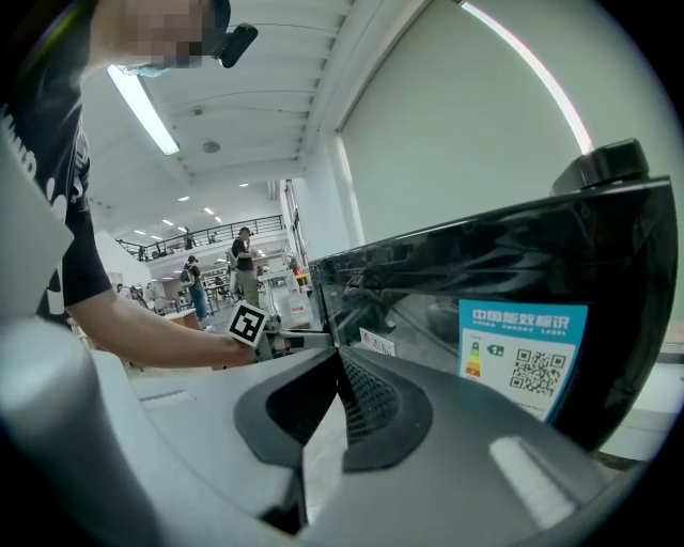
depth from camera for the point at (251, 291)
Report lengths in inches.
About 110.8 in from the camera.
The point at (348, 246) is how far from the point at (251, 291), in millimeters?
It's about 2185 mm.
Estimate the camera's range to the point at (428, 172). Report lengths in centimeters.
Looks like 86.5 cm.
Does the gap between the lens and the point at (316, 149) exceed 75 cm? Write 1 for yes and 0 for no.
1
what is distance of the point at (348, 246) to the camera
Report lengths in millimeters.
Close to 1672 mm.
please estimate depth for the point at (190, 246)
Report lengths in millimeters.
4157 mm, roughly.
